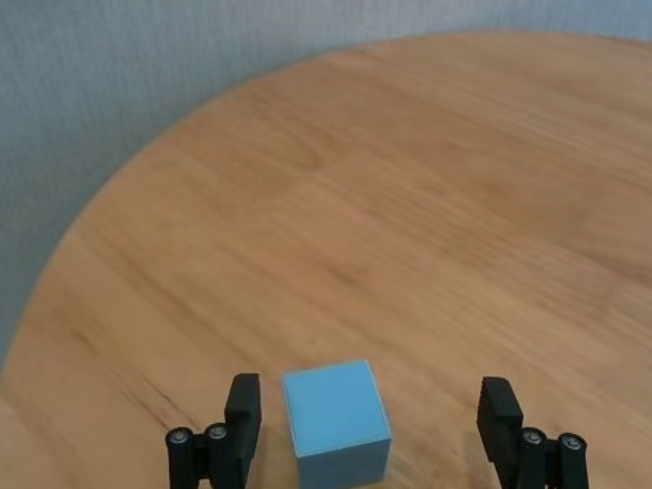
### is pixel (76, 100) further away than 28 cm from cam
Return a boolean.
true

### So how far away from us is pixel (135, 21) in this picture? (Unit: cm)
39.1 cm

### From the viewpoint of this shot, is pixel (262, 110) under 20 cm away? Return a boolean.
false

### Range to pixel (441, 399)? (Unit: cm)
21.2 cm

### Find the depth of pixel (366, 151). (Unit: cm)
34.0 cm

